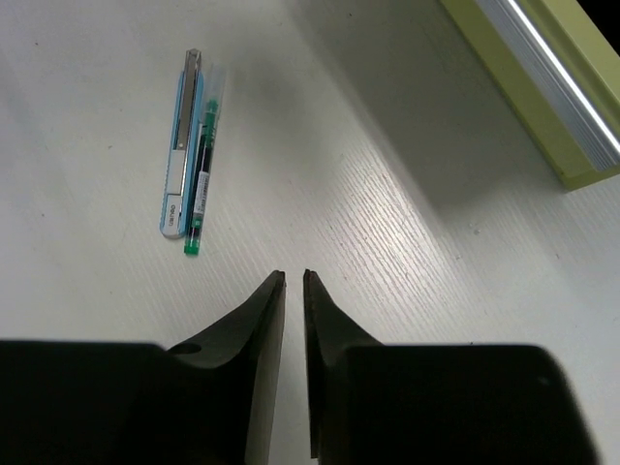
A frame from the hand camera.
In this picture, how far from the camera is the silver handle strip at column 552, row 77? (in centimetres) 14 centimeters
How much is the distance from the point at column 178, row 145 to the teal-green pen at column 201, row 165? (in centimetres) 2 centimeters
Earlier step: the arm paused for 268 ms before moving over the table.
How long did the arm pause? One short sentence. The arm paused for 268 ms.
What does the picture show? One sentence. A dark two-fingered gripper is above a pale surface with a green-ended pen, a slim blue and silver tool beside it, and part of a yellow-green object in the corner.
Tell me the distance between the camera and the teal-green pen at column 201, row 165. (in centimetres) 27 centimeters
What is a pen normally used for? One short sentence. It is used for writing or drawing.
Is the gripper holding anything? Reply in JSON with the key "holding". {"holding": false}
